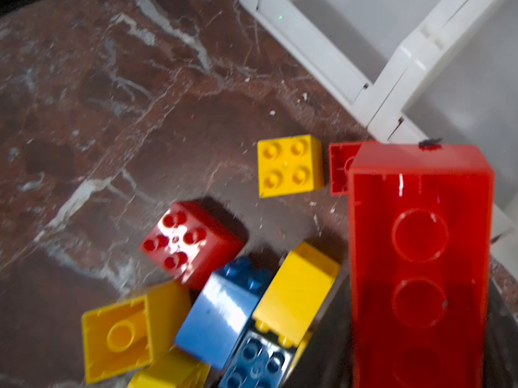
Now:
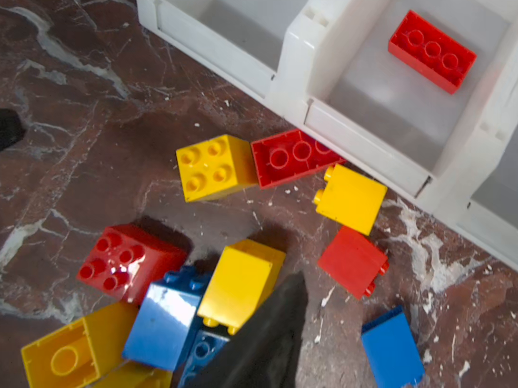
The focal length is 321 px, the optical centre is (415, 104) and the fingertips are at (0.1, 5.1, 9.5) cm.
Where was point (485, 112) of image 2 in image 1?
out of view
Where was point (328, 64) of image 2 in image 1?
[424, 84]
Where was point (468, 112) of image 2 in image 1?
out of view
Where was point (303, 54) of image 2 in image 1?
[410, 73]
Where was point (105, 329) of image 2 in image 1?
[162, 311]
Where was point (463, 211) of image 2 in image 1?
out of view
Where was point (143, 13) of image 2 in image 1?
out of view
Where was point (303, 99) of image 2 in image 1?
[395, 117]
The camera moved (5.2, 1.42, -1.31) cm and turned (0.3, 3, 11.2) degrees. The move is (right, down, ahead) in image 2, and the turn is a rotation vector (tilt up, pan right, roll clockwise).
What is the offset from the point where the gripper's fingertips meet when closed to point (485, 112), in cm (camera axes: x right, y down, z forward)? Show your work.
Same point in image 1: out of view, so can't triangulate
Estimated depth: about 18.9 cm
Right of the camera = (x - centre x) * depth / focal length = (485 - 415) * 18.9 / 321 = 4.1 cm
Down from the camera = (y - centre y) * depth / focal length = (112 - 104) * 18.9 / 321 = 0.5 cm
From the fingertips = (right, down, depth) - fingertips = (4.1, 0.5, 18.9) - (0.1, 5.1, 9.5) = (4.0, -4.6, 9.4) cm
Between the fingers? no
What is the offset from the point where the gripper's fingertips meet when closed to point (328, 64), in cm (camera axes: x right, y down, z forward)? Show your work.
Same point in image 1: (424, 84)
Lens distortion: small
Without the rotation = (424, 84) rotated by (-0.3, -3, -11.2) degrees = (403, 86)
Disparity in x = 403 - 328 = 75 px
Pixels from centre = 403 - 415 = -12 px
Depth = (focal length * move right - pixels from centre * move ahead) / disparity = (321 * 5.2 - (-12) * (-1.31)) / 75 = (1669.2 - 15.72) / 75 = 1653.48 / 75 = 22.0 cm
Right of the camera: about -5.9 cm
Down from the camera: about -2.5 cm
From the fingertips = (right, down, depth) - fingertips = (-5.9, -2.5, 22.0) - (0.1, 5.1, 9.5) = (-6.0, -7.6, 12.5) cm
Between the fingers? no
